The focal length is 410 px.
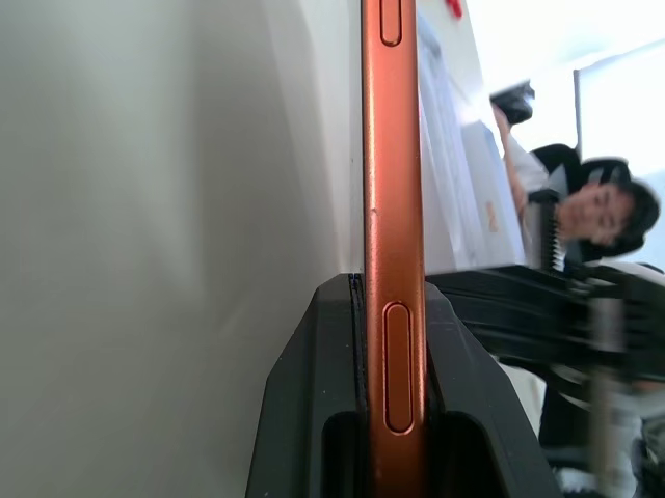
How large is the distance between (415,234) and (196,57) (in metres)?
0.079

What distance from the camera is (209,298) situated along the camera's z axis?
8.9 cm

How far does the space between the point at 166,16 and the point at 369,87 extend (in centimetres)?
6.4

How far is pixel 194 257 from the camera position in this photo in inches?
3.51

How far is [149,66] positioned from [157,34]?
0.034 ft

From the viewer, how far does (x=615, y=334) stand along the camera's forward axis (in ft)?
0.446

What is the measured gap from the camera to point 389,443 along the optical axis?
0.190ft

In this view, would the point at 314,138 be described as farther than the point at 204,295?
Yes

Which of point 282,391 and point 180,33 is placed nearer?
point 282,391

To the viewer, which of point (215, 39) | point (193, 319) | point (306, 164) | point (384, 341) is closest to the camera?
point (384, 341)

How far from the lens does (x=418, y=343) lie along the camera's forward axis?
0.197ft

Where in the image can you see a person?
[603, 208]

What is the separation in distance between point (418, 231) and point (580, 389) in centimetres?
11.5

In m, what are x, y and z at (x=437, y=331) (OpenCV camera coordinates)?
(0.018, 0.014, 0.072)

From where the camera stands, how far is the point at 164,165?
0.089 meters

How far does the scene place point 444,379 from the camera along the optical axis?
63mm

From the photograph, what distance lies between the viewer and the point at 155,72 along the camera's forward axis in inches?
3.66

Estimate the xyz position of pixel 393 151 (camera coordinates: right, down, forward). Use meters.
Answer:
(0.010, -0.016, 0.066)
